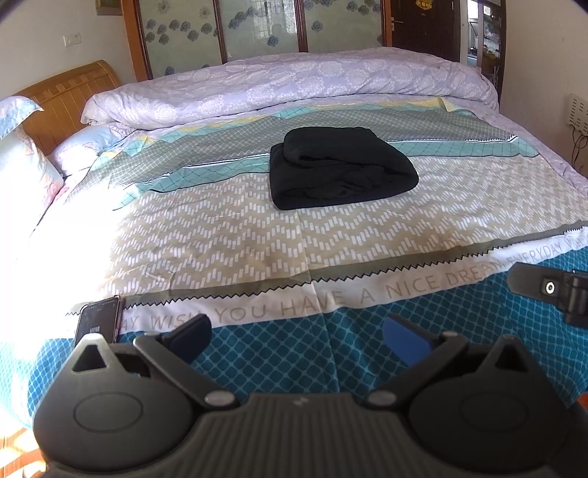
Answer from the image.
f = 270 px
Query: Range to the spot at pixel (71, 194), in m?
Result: 0.548 m
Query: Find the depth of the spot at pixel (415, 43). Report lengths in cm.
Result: 165.7 cm
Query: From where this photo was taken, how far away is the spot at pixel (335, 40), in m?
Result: 1.619 m
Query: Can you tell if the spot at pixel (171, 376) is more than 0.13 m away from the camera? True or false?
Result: false
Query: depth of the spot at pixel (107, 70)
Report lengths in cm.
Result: 109.2 cm
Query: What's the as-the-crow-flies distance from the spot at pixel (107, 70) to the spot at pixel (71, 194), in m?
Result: 1.256 m
